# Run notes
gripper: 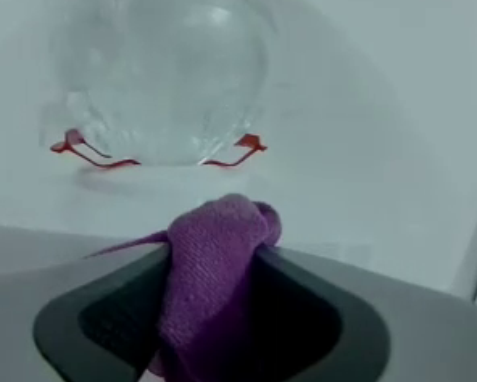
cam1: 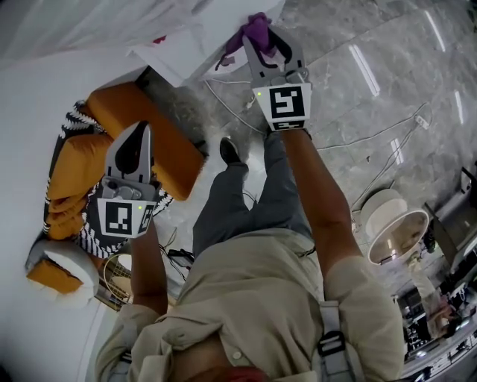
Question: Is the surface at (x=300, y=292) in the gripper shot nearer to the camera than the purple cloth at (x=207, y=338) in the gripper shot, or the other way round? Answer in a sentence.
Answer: The purple cloth at (x=207, y=338) in the gripper shot and the surface at (x=300, y=292) in the gripper shot differ in depth, and the closer of them is the surface at (x=300, y=292) in the gripper shot.

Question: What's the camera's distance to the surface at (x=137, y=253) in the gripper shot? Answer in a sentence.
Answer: The estimated depth of the surface at (x=137, y=253) in the gripper shot from the camera is 9.7 centimeters.

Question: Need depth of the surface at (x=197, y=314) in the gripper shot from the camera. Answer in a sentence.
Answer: In camera coordinates, the surface at (x=197, y=314) in the gripper shot has a depth of 10.4 centimeters.

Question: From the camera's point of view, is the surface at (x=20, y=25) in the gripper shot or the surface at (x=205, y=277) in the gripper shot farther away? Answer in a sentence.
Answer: Comparing the surface at (x=205, y=277) in the gripper shot with the surface at (x=20, y=25) in the gripper shot, the object at greater depth is the surface at (x=20, y=25) in the gripper shot.

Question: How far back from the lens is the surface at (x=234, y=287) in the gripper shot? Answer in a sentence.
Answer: The range from the camera to the surface at (x=234, y=287) in the gripper shot is 10.4 centimeters.

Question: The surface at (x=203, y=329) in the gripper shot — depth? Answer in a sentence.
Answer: The surface at (x=203, y=329) in the gripper shot has a depth from the camera of 10.6 centimeters.

